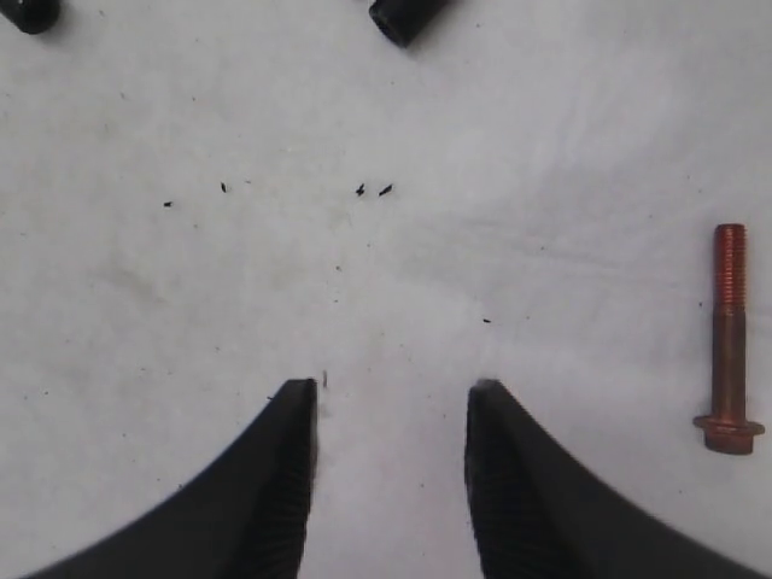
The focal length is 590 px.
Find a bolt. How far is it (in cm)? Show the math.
Location: (726, 339)
Edge pixels: (712, 250), (731, 454)
Apparent size = sqrt((731 - 712)**2 + (454 - 250)**2) = 205 px
Real size ~ 6.8 cm
Depth = focal length * real size / apparent size = 590 * 6.8 / 205 = 19.6 cm
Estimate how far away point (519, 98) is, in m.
0.206
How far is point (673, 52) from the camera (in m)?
0.202
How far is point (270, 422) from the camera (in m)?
0.094
